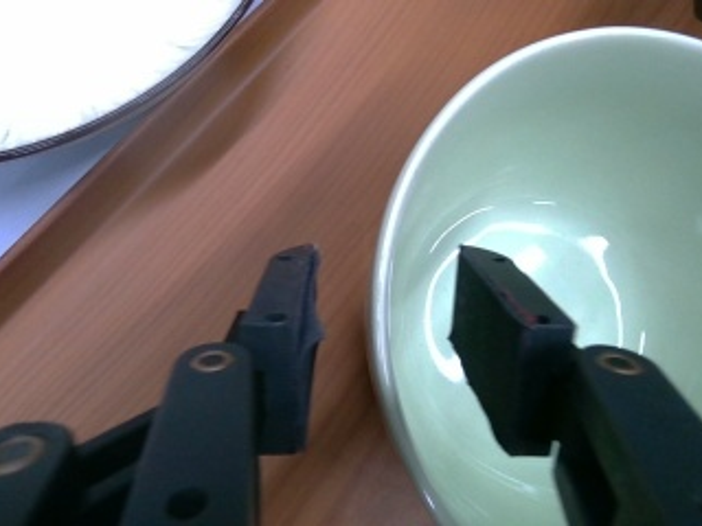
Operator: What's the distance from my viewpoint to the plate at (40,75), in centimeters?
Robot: 13 cm
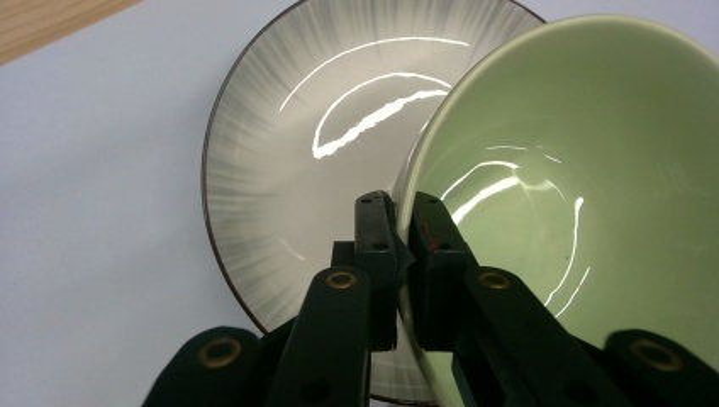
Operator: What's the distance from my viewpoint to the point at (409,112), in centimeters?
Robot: 18 cm
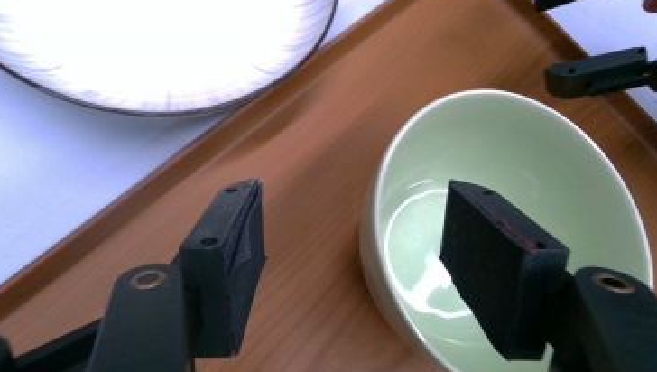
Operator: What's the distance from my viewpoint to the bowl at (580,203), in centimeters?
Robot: 18 cm
